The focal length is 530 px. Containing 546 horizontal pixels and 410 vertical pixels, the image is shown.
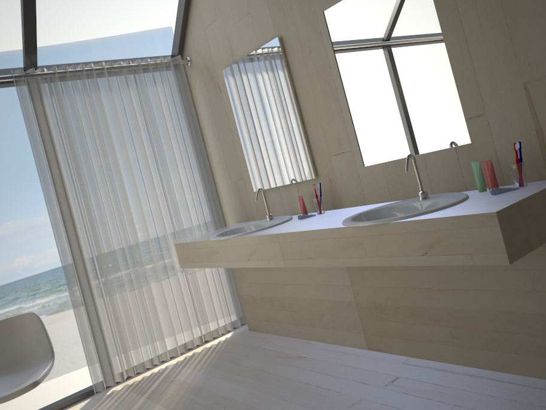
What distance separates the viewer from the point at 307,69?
2.98m

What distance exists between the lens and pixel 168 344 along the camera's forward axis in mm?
3685

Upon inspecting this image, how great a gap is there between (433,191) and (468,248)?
28.8 inches

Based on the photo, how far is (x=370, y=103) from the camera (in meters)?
2.69

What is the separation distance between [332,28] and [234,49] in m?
0.92

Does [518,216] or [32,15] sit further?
[32,15]

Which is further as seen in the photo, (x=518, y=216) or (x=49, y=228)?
(x=49, y=228)

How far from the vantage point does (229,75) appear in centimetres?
356

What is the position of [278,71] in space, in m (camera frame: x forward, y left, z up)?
(3.15, -0.03, 0.81)

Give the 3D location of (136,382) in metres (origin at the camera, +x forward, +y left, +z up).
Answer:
(3.45, 0.87, -1.13)

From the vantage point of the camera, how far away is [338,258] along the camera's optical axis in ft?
7.77

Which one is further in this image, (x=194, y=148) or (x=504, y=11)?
(x=194, y=148)

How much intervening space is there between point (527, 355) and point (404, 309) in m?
0.61

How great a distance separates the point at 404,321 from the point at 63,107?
8.04 feet

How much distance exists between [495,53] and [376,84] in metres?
0.64

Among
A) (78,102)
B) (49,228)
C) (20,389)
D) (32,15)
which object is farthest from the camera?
(49,228)

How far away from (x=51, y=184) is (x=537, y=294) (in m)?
2.73

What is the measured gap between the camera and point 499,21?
2.07 meters

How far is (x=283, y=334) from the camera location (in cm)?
360

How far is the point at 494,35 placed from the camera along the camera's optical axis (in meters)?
2.10

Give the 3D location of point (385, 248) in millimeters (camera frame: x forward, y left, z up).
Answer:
(2136, -448, -174)

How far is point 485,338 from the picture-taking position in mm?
2352

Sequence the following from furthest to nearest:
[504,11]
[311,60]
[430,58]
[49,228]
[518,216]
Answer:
[49,228] > [311,60] > [430,58] > [504,11] > [518,216]
